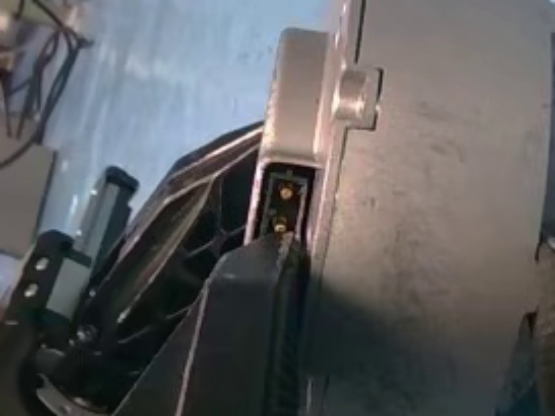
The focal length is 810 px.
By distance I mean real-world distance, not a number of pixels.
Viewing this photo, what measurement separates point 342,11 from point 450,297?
4.0cm

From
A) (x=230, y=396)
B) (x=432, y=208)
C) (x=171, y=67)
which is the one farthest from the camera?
(x=171, y=67)

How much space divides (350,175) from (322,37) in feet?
0.095

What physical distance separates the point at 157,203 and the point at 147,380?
0.266 feet

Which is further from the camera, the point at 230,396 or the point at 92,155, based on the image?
the point at 92,155

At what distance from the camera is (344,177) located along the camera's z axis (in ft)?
0.298

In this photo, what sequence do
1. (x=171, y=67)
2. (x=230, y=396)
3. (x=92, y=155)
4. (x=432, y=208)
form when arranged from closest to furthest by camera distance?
(x=230, y=396) → (x=432, y=208) → (x=171, y=67) → (x=92, y=155)

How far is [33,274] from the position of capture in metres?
0.204

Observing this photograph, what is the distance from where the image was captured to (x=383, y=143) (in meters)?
0.091

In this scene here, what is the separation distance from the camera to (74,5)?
2.809ft

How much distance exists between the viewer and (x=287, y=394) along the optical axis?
75 millimetres

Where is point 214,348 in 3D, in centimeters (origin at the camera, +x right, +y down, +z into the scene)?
(-0.6, 1.3, 7.4)

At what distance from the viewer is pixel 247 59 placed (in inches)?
12.61

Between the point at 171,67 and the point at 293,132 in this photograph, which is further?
the point at 171,67

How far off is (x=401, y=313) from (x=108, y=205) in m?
0.164

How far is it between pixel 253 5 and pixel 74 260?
161 millimetres

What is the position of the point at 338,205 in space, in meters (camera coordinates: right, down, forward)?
(0.007, 0.000, 0.090)

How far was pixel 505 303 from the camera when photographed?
8.9cm

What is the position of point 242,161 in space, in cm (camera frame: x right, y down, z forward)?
(-0.6, -0.8, 13.6)

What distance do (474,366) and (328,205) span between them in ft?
0.081

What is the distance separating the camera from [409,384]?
9.3 cm

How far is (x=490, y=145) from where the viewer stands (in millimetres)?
91
